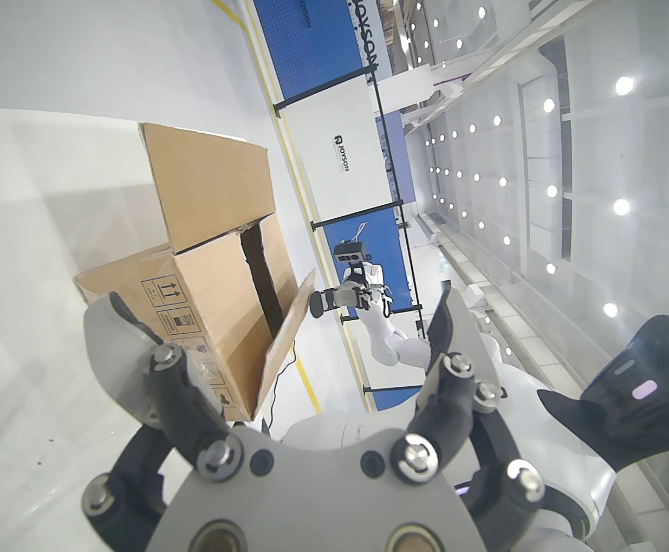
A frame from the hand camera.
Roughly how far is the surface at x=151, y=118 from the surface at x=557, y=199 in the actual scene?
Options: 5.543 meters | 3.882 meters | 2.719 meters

5.543 meters

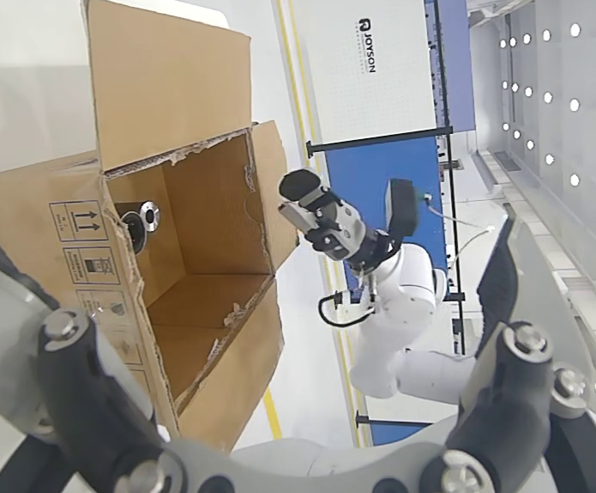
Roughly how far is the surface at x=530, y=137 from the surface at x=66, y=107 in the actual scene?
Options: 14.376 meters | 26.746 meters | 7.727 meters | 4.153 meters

7.727 meters

